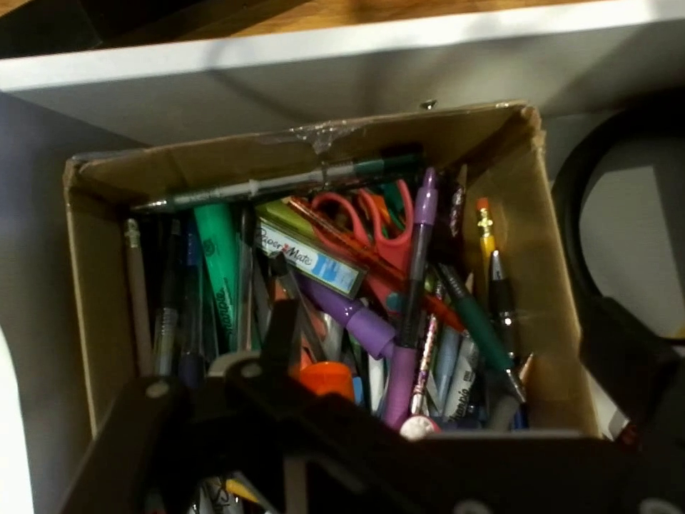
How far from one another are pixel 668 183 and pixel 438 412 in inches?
9.32

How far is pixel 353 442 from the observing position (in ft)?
0.281

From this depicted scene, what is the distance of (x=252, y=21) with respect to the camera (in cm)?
43.5

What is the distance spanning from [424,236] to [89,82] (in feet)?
0.525

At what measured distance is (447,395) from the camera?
264 millimetres

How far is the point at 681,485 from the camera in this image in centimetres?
7.3

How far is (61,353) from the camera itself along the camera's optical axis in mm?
212

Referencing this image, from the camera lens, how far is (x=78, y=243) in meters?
0.202

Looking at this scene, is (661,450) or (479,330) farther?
(479,330)

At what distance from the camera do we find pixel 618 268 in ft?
1.144

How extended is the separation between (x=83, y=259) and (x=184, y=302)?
0.056m

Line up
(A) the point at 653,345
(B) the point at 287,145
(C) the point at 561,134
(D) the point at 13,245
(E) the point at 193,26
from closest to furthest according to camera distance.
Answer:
(A) the point at 653,345 < (D) the point at 13,245 < (B) the point at 287,145 < (C) the point at 561,134 < (E) the point at 193,26

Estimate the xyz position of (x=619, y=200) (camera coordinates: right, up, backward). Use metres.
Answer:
(0.187, 0.038, -0.354)

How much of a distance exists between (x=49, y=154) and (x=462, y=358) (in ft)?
0.701

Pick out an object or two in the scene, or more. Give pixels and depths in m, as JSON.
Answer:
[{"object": "drawer", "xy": [26, 178], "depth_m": 0.209}]

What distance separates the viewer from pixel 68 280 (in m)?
0.228

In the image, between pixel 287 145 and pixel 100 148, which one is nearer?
pixel 287 145

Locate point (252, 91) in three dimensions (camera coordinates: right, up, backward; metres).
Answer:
(-0.039, 0.072, -0.229)
